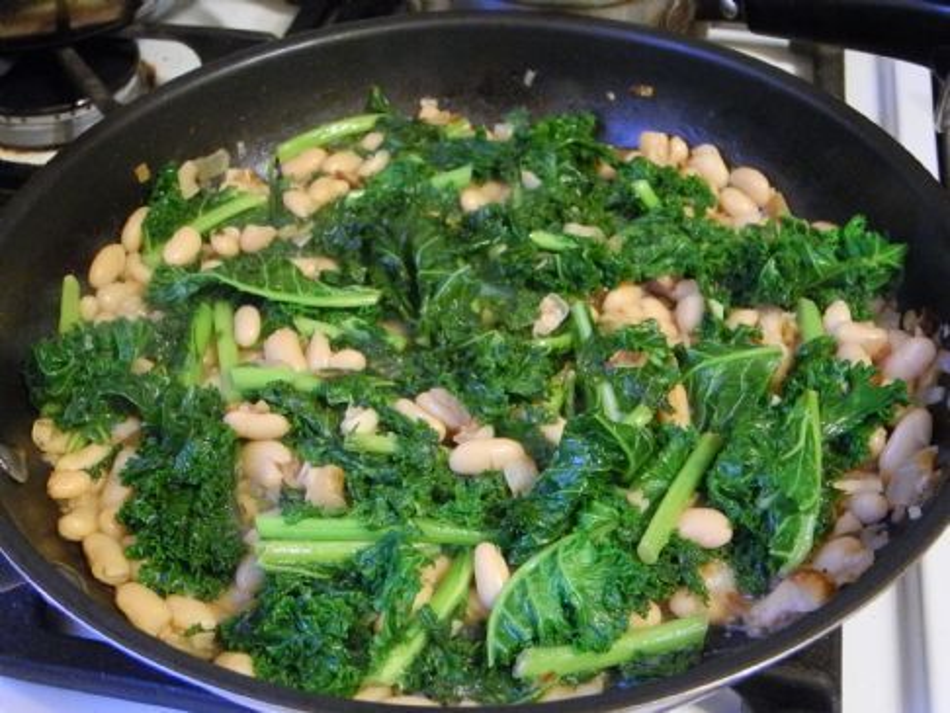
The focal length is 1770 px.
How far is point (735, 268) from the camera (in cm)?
53.3
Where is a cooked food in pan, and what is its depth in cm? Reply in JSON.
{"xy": [481, 405], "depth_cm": 48.9}
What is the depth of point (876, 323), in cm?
52.2
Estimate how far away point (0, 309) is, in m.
0.494
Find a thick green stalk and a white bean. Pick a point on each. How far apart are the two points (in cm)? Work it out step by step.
Thick green stalk: at (364, 532), depth: about 45.3 cm
White bean: at (485, 456), depth: about 46.8 cm
Difference across the image: about 3.6 cm
Depth difference = 46.8 - 45.3 = 1.5 cm
Distance = sqrt(difference across the image^2 + depth difference^2) = sqrt(3.6^2 + 1.5^2) = 3.9 cm
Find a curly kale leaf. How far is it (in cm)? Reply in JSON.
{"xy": [184, 495], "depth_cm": 46.7}
